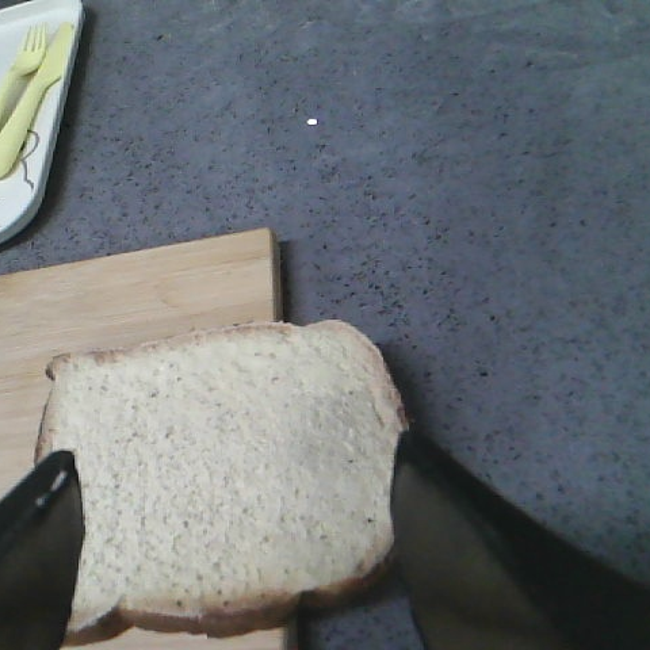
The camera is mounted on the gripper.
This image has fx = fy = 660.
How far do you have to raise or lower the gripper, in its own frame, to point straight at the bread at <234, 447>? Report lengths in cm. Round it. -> Down: 6 centimetres
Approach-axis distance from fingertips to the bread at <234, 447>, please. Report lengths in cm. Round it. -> Approximately 10 centimetres
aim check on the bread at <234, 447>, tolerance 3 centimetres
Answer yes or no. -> No
